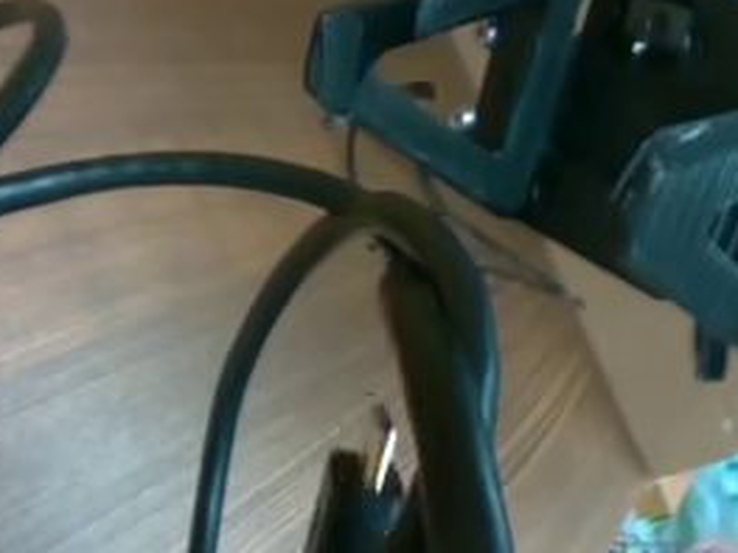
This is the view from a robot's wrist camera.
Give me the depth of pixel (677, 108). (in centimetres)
21 centimetres
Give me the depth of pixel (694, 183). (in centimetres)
13 centimetres
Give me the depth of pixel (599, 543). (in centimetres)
86 centimetres
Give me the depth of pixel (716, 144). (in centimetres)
13 centimetres
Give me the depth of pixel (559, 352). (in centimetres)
93 centimetres
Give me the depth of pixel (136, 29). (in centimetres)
62 centimetres
